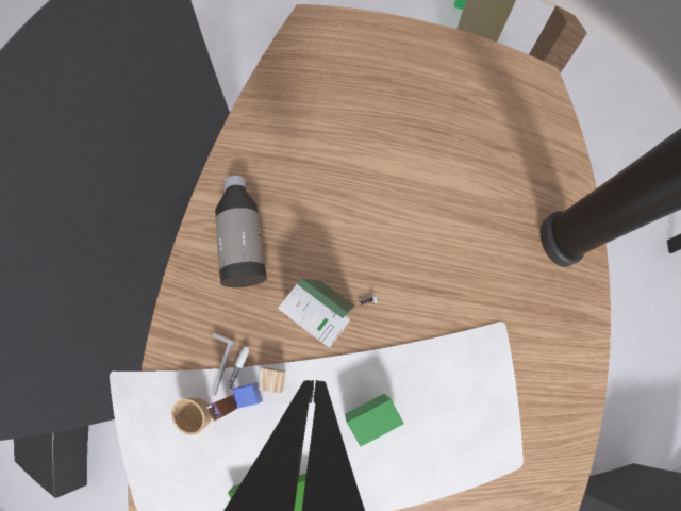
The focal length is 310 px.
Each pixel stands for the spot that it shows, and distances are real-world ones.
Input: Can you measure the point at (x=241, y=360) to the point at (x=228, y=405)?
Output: 5.8 cm.
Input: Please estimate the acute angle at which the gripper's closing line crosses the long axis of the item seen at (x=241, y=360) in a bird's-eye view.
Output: 68°.
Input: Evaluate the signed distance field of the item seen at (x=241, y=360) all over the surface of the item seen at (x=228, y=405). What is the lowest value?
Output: 0.8 cm.
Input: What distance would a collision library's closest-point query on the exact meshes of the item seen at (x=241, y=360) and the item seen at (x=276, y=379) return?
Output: 2.6 cm.
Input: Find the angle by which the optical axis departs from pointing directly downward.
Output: 18°.
